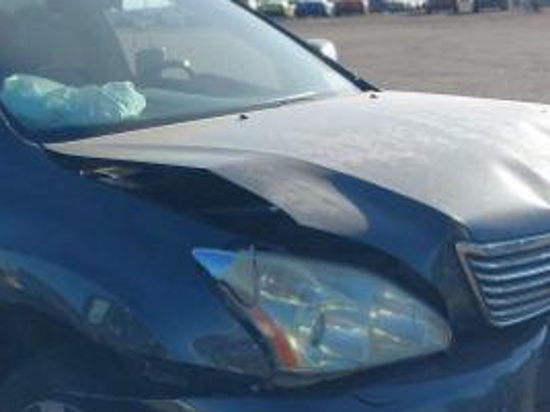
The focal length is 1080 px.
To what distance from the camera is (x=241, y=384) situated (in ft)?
8.05

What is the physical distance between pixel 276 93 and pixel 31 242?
4.76 ft

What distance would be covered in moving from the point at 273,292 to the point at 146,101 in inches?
51.1

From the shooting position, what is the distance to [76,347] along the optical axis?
2.78 m

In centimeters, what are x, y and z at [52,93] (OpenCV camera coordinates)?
(-69, -36, 336)

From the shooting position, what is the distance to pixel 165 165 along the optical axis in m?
2.74

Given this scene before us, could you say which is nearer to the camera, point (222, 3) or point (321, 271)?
point (321, 271)

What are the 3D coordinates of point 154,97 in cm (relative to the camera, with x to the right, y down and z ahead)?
(-41, -37, 366)

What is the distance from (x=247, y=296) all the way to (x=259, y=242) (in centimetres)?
15

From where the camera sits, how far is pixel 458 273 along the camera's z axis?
8.69ft

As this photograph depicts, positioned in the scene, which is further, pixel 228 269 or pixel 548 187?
pixel 548 187

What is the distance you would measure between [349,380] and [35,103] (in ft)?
4.53

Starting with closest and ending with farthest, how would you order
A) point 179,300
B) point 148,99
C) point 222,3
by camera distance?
point 179,300 < point 148,99 < point 222,3

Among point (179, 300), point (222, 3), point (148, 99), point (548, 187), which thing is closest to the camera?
point (179, 300)

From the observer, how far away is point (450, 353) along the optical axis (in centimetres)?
261

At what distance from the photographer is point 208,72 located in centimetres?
406

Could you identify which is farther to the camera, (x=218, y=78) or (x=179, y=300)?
(x=218, y=78)

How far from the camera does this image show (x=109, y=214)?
8.81ft

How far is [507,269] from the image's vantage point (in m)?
2.73

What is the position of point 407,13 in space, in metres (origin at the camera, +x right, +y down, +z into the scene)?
(8.92, -13.18, 77.41)

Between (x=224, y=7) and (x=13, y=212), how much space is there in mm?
2005

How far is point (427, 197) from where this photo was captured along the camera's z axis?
2721mm

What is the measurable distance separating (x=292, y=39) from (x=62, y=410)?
2321mm
